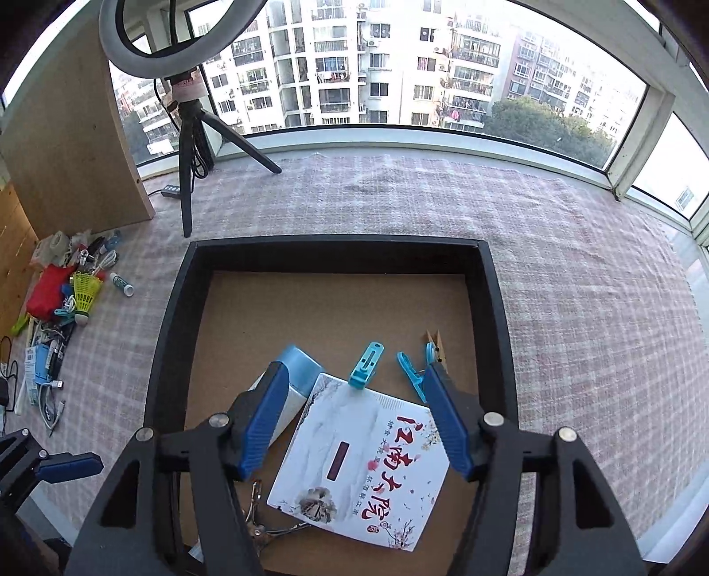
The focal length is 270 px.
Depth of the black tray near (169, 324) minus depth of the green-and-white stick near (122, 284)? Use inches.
About -2.5 inches.
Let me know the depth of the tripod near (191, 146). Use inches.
About 10.5 inches.
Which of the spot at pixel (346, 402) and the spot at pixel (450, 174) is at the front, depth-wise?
The spot at pixel (346, 402).
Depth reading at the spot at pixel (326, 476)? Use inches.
About 6.6 inches.
